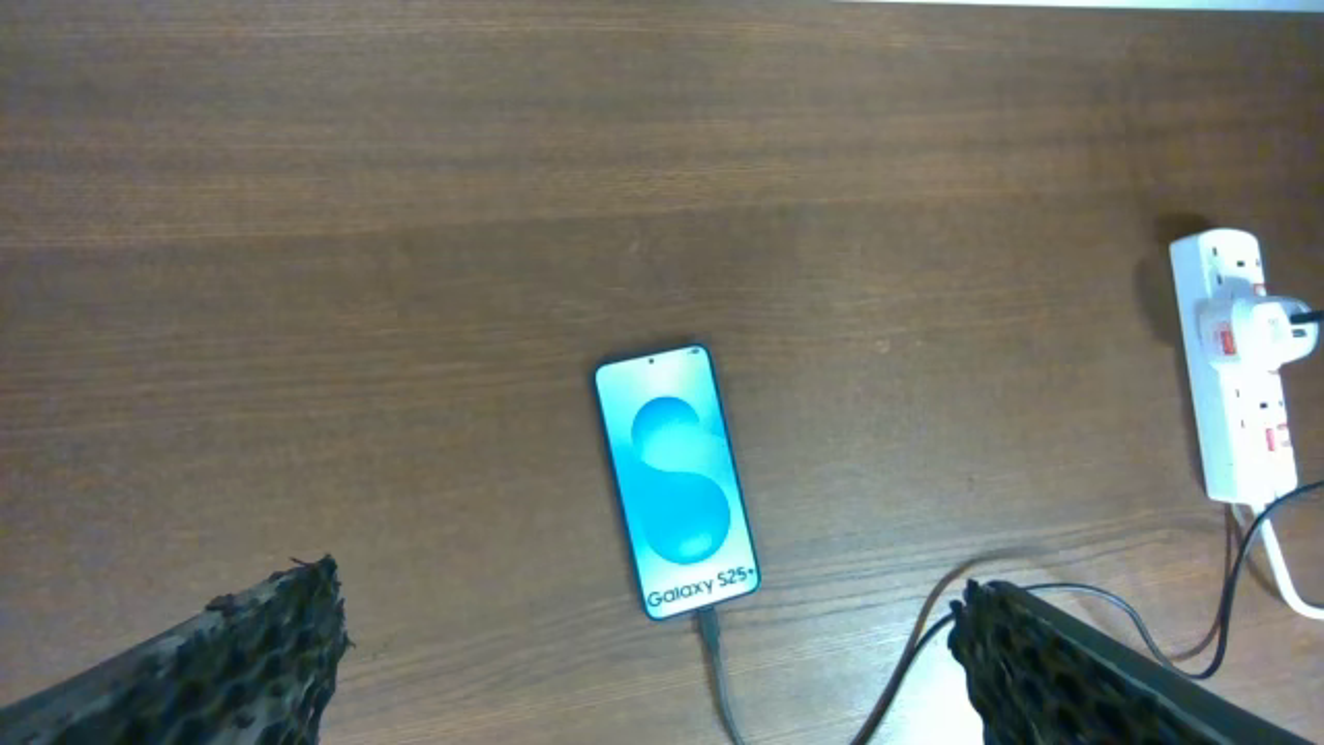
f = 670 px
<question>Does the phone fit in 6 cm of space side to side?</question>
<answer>no</answer>
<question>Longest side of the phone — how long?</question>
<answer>15.6 cm</answer>
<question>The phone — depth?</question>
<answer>41.2 cm</answer>
